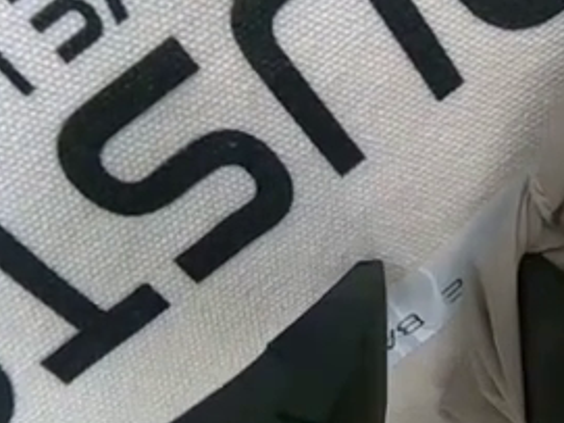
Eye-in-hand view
real distance the spot at <306, 53> to the small white label at <411, 315>: 47 mm.
Euclidean distance the spot at <234, 61> to the spot at <440, 23>: 30 mm.
depth at the spot at <306, 53>: 96 mm.
depth of the spot at <440, 23>: 96 mm.
lens-to-spot at <80, 55> distance: 94 mm.
distance the spot at <80, 55> to the spot at <292, 290>: 47 mm.
